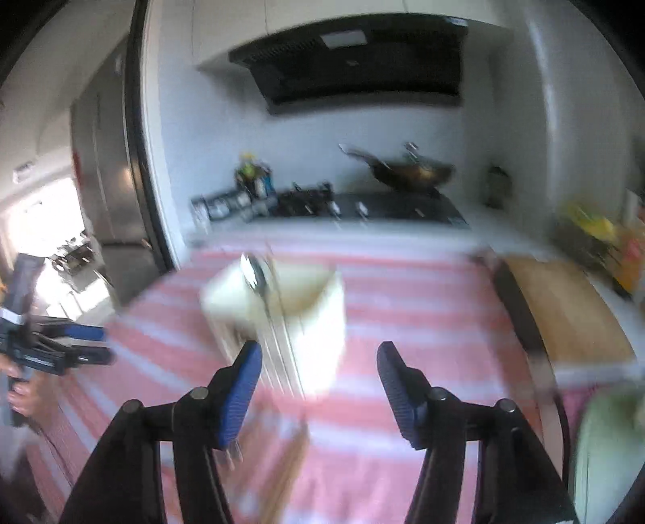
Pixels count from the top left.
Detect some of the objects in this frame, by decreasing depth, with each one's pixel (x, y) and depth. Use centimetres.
1. black gas stove: [321, 200]; 94.6 cm
2. metal spoon: [252, 270]; 36.4 cm

